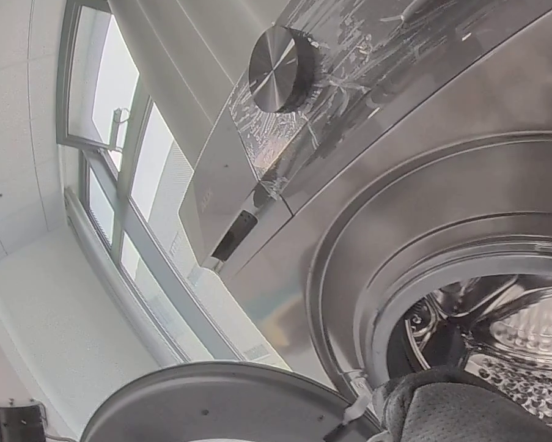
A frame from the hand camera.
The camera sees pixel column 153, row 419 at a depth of 322 millimeters.
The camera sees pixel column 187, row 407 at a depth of 322 millimeters.
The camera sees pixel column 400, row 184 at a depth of 196 millimeters.
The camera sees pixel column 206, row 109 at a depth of 1128 millimeters.
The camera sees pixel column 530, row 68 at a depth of 113 millimeters.
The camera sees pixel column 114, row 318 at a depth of 3229 millimeters.
